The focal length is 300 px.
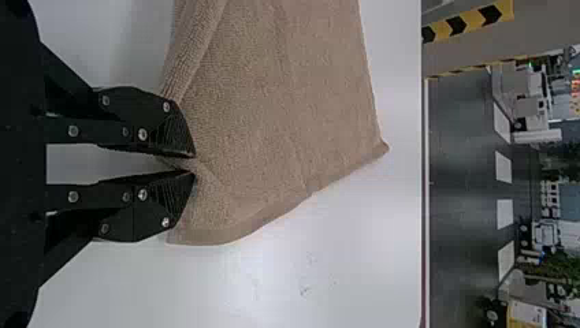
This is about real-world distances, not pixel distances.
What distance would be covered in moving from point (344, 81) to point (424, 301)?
2.966 metres

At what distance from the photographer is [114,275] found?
0.602ft

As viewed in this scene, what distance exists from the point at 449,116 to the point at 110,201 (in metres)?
3.967

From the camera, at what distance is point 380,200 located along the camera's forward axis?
42.9 centimetres

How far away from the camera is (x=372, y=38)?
431mm

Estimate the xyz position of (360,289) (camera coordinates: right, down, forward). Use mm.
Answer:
(84, 161, 377)

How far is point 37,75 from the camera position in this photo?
0.104 meters

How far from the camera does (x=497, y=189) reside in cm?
560.9

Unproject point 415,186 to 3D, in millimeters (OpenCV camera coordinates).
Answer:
(212, 42, 520)

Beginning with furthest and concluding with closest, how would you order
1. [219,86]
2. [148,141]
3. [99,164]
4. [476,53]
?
[476,53], [219,86], [99,164], [148,141]

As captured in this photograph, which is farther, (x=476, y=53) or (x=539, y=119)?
(x=539, y=119)

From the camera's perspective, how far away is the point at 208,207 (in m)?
0.226

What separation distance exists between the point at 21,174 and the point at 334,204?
0.286m

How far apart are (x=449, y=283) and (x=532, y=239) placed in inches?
238.68

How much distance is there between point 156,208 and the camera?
0.161 meters

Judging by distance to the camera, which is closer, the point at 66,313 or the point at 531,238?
the point at 66,313

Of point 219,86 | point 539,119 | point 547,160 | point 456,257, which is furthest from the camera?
point 547,160

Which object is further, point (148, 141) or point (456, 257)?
point (456, 257)

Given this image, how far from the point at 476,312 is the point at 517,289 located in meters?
3.266

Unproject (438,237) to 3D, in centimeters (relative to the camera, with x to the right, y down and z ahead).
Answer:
(150.5, 77.9, 308.9)

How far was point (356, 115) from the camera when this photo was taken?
1.266 feet

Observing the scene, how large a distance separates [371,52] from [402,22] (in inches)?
5.63

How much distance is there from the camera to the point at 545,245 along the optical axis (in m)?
7.339
